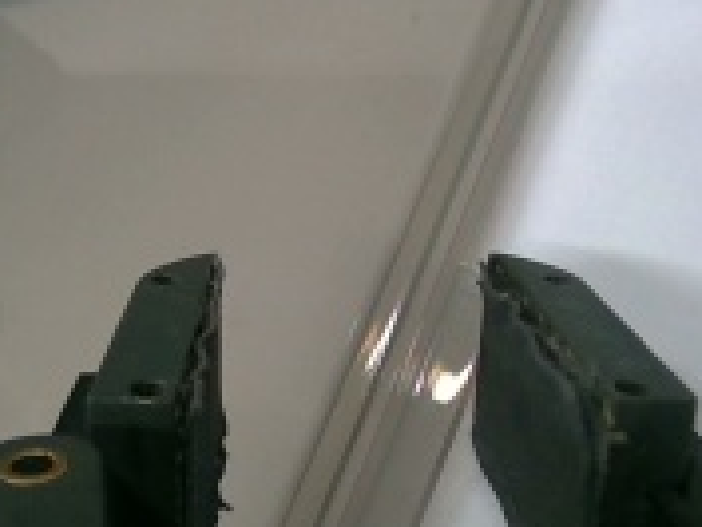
What distance separates point x=232, y=449 from point x=113, y=235? No need to be exact. Measured in 3D, the distance from point x=232, y=449 to point x=113, y=235 is 3 in.
Distance from camera: which is greater, point x=370, y=457 or point x=25, y=322? Measured from the camera, the farther of point x=370, y=457 and point x=25, y=322 is point x=25, y=322.
Which is the far one, point x=128, y=184 or point x=430, y=192? Between point x=128, y=184 and point x=430, y=192, the one lying at greater depth is point x=128, y=184.
From the camera's viewpoint, is point x=113, y=235 closer in than point x=232, y=449? Reply YES or NO. NO
In this picture, how far from the camera is point x=386, y=465? No need to be exact. Seen from the camera, point x=386, y=465 lies at a depth of 5 in.
In the actual world, point x=128, y=184 is how far from point x=370, y=457? No need to be exact. Going straight from point x=128, y=184 to point x=370, y=457 covers 4 in.
dist point x=25, y=322 to point x=386, y=465? No need to be exact. The segment joining point x=25, y=322 and point x=386, y=465 has a length of 4 in.
